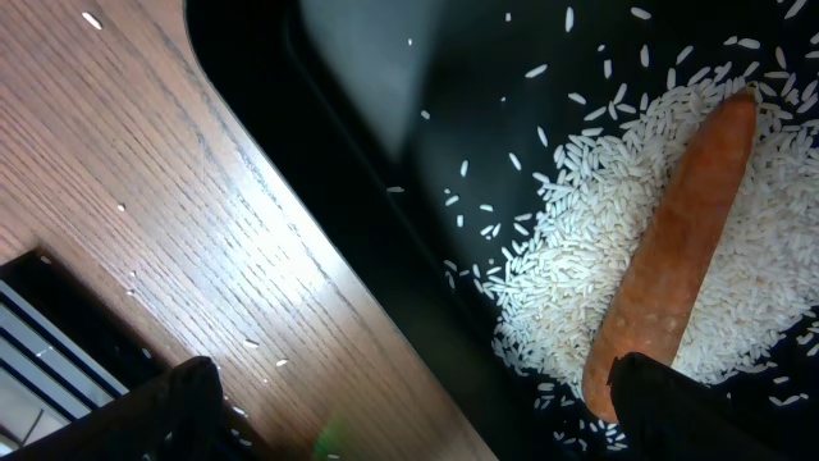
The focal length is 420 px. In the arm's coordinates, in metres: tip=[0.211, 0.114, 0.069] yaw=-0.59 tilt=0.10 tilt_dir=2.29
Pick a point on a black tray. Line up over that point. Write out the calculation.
Black tray: pixel (342, 133)
Spot straight below the gripper: (430, 234)
Gap right in the image ~ -0.033 m
Gap up in the image ~ 0.040 m
Image right, in the arm's axes = (cos(yaw), sin(yaw)) = (cos(-0.59), sin(-0.59)) = (0.831, -0.556)
Image up, in the arm's axes = (-sin(yaw), cos(yaw)) = (0.556, 0.831)
Move = gap right * image right + gap up * image up = -0.033 * (0.831, -0.556) + 0.040 * (0.556, 0.831) = (-0.005, 0.052) m
Goal = tip + move = (0.211, 0.114) + (-0.005, 0.052) = (0.206, 0.166) m
Distance to move = sqrt((-0.005)**2 + 0.052**2) = 0.052 m
Lined up to begin with (within 0.02 m)? 0.052 >= 0.02, so no
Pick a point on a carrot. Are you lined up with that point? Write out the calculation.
Carrot: pixel (653, 305)
Spot straight below the gripper: (430, 234)
Gap right in the image ~ 0.080 m
Gap up in the image ~ -0.011 m
Image right, in the arm's axes = (cos(yaw), sin(yaw)) = (cos(-0.59), sin(-0.59)) = (0.831, -0.556)
Image up, in the arm's axes = (-sin(yaw), cos(yaw)) = (0.556, 0.831)
Move = gap right * image right + gap up * image up = 0.080 * (0.831, -0.556) + (-0.011) * (0.556, 0.831) = (0.060, -0.054) m
Goal = tip + move = (0.211, 0.114) + (0.060, -0.054) = (0.271, 0.060) m
Distance to move = sqrt(0.060**2 + (-0.054)**2) = 0.081 m
Lined up (within 0.02 m)? 0.081 >= 0.02, so no
